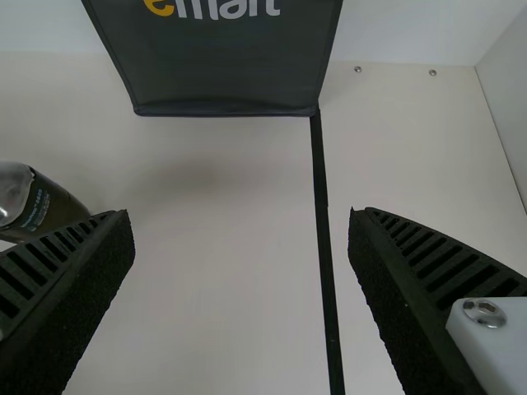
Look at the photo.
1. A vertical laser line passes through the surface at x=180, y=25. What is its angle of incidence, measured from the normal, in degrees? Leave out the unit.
85
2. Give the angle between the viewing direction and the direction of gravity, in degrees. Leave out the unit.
25
